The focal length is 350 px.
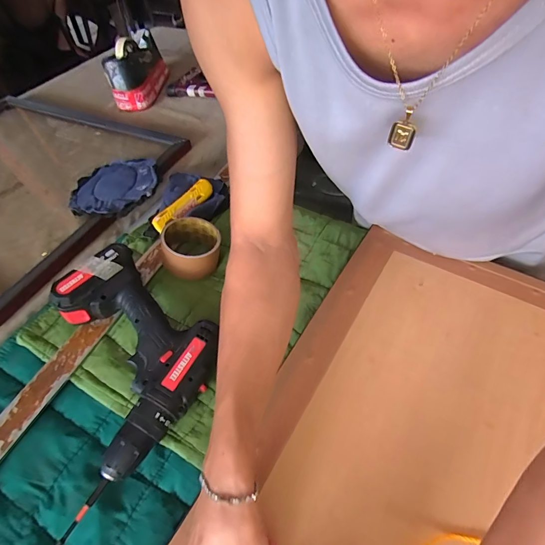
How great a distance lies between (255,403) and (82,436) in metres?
0.234

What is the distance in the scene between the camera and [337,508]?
1.083 ft

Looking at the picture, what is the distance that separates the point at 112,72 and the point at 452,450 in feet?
3.052

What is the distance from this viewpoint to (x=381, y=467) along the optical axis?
0.348 meters

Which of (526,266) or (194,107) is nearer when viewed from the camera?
(526,266)

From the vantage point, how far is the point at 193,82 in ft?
2.838

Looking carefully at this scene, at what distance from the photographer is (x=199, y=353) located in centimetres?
39.8

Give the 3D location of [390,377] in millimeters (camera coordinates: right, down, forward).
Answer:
(138, 123, 405)

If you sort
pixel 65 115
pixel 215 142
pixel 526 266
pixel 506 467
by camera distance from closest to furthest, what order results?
1. pixel 506 467
2. pixel 526 266
3. pixel 215 142
4. pixel 65 115

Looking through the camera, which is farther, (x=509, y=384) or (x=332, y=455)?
(x=509, y=384)

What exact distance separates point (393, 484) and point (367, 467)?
0.088ft

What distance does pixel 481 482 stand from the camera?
0.332 m

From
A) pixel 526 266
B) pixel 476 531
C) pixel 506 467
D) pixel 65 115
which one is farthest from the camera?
pixel 65 115

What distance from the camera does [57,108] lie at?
922mm

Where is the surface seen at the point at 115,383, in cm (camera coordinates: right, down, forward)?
(-18.8, 13.2, 41.2)

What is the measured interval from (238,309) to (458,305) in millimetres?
308

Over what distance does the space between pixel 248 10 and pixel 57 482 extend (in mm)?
464

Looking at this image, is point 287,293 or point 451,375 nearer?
point 287,293

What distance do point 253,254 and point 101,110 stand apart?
828 mm

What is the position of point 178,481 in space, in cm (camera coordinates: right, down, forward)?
(-9.8, 21.9, 36.2)

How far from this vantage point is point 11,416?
1.271ft

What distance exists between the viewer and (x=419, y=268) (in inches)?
19.62

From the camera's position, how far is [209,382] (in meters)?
0.413
